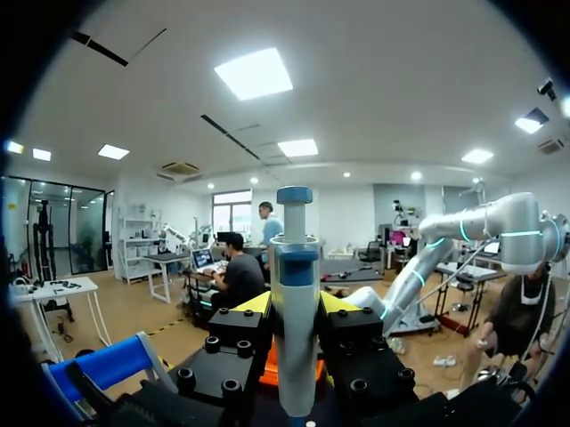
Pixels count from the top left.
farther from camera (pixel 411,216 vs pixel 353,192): Pixel 353,192
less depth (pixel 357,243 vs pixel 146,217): Pixel 146,217
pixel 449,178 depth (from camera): 3.88 m
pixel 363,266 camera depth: 2.26 m
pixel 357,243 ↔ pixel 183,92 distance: 5.14 m
